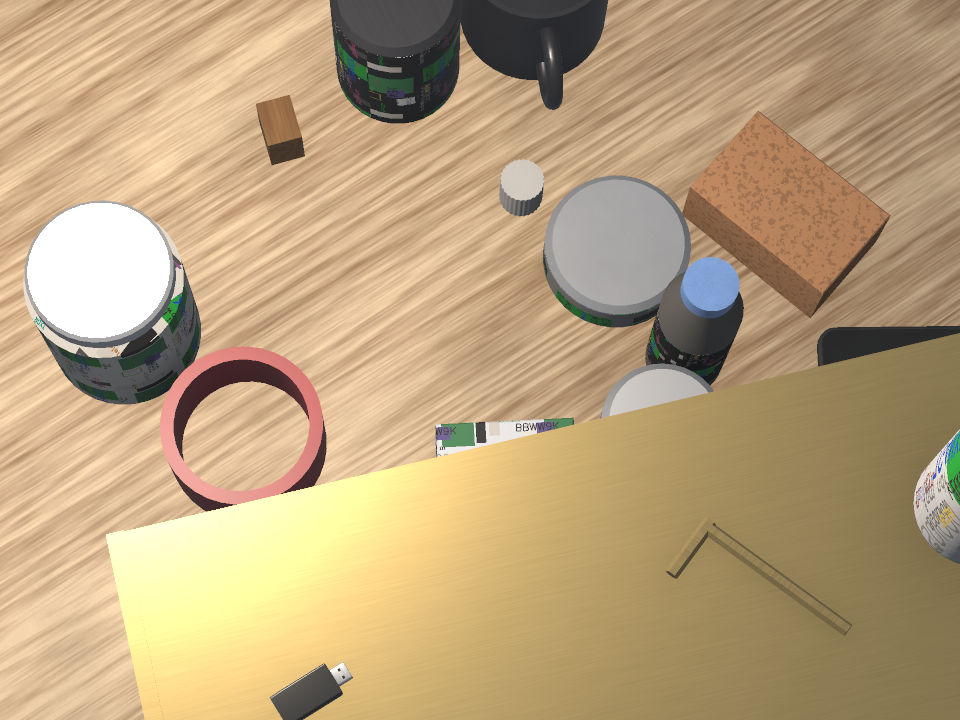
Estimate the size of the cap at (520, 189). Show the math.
Actual size ≈ 3.5 cm
Endpoints: (519, 216), (523, 159)
Size in pixels = √((523 − 519)² + (216 − 159)²) = 57 px
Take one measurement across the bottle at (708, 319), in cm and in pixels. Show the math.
Actual size ≈ 4.4 cm
Endpoints: (660, 304), (738, 329)
Size in pixels = √((738 − 660)² + (329 − 304)²) = 82 px
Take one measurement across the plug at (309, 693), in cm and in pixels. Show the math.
Actual size ≈ 3.4 cm
Endpoints: (279, 712), (347, 670)
Size in pixels = √((347 − 279)² + (712 − 670)²) = 80 px
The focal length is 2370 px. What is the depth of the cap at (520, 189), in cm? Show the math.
Depth = focal length × actual size / size in pixels = 2370 × 3.5 / 57 = 145.5 cm
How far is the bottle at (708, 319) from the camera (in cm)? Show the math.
Depth = focal length × actual size / size in pixels = 2370 × 4.4 / 82 = 127.2 cm
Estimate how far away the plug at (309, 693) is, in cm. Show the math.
Depth = focal length × actual size / size in pixels = 2370 × 3.4 / 80 = 100.7 cm
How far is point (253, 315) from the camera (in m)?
1.395
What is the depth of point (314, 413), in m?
1.330
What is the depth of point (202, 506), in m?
1.353
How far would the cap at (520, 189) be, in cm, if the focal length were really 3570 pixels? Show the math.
Depth = focal length × actual size / size in pixels = 3570 × 3.5 / 57 = 219.2 cm
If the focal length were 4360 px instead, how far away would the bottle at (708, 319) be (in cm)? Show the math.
Depth = focal length × actual size / size in pixels = 4360 × 4.4 / 82 = 234.0 cm
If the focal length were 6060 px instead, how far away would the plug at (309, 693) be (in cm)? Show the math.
Depth = focal length × actual size / size in pixels = 6060 × 3.4 / 80 = 257.6 cm
